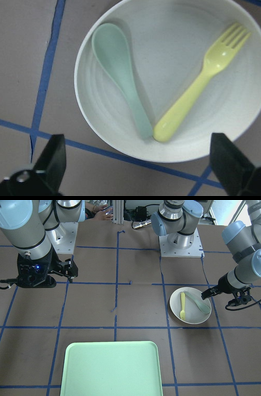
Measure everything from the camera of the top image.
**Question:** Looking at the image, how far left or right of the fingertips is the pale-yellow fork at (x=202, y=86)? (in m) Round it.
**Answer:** Centering the tool tip on the pale-yellow fork at (x=202, y=86) calls for a sideways translation of 0.08 m to the right.

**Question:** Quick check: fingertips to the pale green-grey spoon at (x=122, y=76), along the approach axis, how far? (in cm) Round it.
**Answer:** The axial distance from the jaws to the pale green-grey spoon at (x=122, y=76) is 11 cm.

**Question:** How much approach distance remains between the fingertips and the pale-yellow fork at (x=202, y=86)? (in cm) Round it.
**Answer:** Ignoring sideways offset, the pale-yellow fork at (x=202, y=86) is ahead of the fingertips along the approach axis by 11 cm.

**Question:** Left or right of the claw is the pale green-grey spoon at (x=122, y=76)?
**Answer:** In this image, the pale green-grey spoon at (x=122, y=76) sits on the gripper's left.

